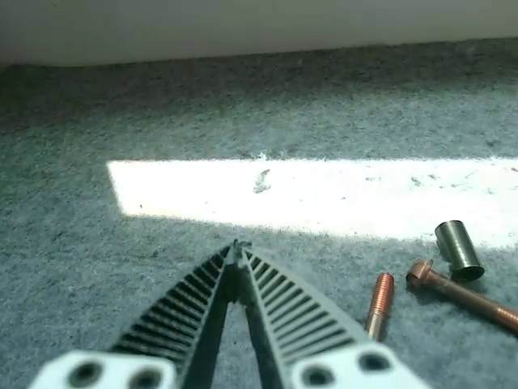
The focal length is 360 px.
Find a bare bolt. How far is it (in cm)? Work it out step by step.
Position in the image: (376, 296)
Edge pixels: (371, 303), (390, 308)
Size in the image = sqrt((390 - 371)^2 + (308 - 303)^2) = 20 px
Real size: about 1.2 cm
Distance from the camera = focal length * real size / size in the image = 360 * 1.2 / 20 = 21.6 cm
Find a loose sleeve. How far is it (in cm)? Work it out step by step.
Position in the image: (458, 250)
Edge pixels: (445, 221), (470, 280)
Size in the image = sqrt((470 - 445)^2 + (280 - 221)^2) = 64 px
Real size: about 3.8 cm
Distance from the camera = focal length * real size / size in the image = 360 * 3.8 / 64 = 21.4 cm
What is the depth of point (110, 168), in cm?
33.9
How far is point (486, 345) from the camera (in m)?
0.193
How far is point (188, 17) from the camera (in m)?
0.431
